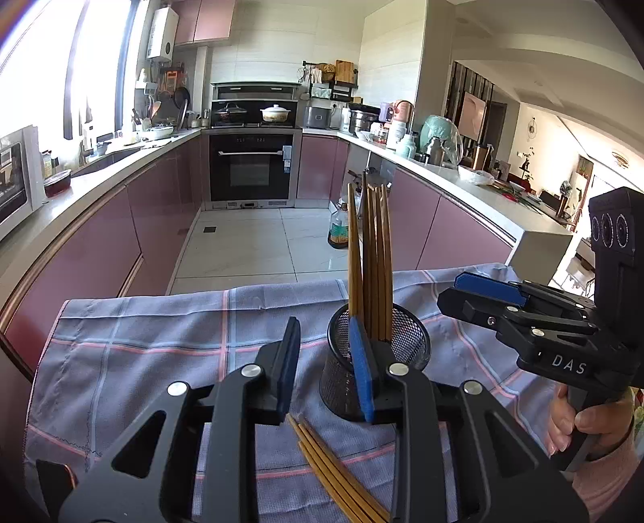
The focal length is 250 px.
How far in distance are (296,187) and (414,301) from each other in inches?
83.53

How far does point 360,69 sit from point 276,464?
9.927ft

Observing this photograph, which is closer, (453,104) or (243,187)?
(243,187)

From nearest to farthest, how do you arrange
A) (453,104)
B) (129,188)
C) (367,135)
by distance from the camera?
(129,188) < (367,135) < (453,104)

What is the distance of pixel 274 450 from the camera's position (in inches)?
6.86

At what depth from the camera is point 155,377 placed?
20.3 cm

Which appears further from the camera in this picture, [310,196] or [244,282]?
[310,196]

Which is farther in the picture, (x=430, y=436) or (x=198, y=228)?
(x=198, y=228)

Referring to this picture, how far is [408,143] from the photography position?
4.417 feet

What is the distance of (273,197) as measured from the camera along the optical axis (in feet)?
7.581

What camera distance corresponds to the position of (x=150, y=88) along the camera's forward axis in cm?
133.3

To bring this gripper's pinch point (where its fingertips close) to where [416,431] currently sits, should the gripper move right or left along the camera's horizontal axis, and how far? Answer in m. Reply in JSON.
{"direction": "right", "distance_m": 0.024}

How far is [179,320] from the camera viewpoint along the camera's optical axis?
0.274m

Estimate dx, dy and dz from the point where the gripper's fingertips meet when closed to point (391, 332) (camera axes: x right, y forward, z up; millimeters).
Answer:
(63, 88, -33)

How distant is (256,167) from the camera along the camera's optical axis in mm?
2097

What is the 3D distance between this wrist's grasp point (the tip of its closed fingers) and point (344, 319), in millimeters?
88

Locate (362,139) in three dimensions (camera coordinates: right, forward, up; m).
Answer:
(0.280, 1.665, 0.886)

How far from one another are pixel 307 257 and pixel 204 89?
6.815ft

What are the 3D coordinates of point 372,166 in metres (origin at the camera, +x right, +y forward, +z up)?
(0.337, 1.607, 0.643)

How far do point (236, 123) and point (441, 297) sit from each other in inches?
92.39

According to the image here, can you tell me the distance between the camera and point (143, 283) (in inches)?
33.30

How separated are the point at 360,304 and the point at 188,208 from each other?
1.894 metres

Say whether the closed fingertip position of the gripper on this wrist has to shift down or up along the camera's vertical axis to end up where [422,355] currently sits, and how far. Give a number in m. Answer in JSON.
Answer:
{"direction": "down", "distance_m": 0.044}

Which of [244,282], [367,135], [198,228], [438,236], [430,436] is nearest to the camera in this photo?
[430,436]

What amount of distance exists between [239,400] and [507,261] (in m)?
0.817

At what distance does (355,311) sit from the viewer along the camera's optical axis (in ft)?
0.697

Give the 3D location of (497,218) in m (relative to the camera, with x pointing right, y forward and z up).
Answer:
(0.561, 0.650, 0.134)
